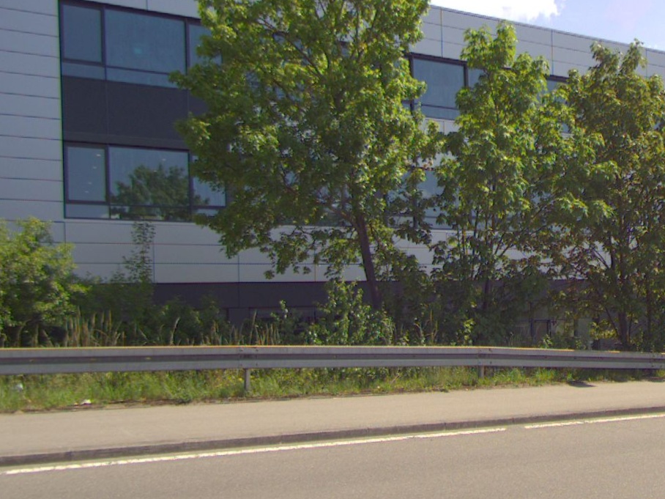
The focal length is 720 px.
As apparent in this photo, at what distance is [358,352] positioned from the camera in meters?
11.2

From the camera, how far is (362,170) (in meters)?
14.4

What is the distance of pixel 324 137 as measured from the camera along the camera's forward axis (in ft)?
41.2

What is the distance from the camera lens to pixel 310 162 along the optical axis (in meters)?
12.7

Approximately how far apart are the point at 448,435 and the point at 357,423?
105 centimetres

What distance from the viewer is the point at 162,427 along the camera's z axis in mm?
8083

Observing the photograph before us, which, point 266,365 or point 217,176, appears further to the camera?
point 217,176

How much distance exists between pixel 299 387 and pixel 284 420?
271cm

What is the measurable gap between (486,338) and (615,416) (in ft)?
15.0

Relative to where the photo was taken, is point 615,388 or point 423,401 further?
point 615,388

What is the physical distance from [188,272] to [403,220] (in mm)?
12105

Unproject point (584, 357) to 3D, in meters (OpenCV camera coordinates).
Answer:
(4.66, 1.89, 12.73)

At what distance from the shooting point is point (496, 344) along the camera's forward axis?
14.5 metres

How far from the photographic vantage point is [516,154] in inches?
563

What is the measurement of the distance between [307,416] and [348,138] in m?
5.37

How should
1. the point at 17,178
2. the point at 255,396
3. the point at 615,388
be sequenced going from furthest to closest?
the point at 17,178 > the point at 615,388 > the point at 255,396

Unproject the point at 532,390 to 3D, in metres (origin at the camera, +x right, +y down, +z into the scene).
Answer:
(3.12, 2.12, 10.89)

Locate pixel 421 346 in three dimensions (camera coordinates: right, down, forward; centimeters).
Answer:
(144, 149, 1150)

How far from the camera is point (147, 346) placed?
10.0 m

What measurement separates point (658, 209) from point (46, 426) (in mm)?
14890

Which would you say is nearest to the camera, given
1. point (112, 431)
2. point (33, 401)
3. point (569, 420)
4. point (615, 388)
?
point (112, 431)

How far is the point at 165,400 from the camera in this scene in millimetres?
9911

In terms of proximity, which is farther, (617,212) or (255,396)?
(617,212)
